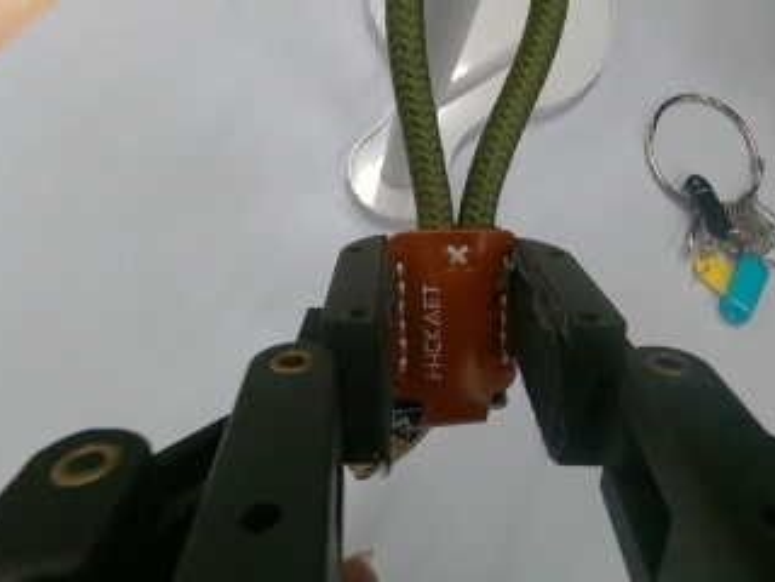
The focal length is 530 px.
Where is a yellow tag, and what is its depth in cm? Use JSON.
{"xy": [713, 267], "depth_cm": 33.5}
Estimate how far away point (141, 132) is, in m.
0.29
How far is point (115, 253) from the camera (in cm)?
27.8
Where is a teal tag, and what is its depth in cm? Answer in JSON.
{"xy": [737, 306], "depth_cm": 32.8}
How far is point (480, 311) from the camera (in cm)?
9.4
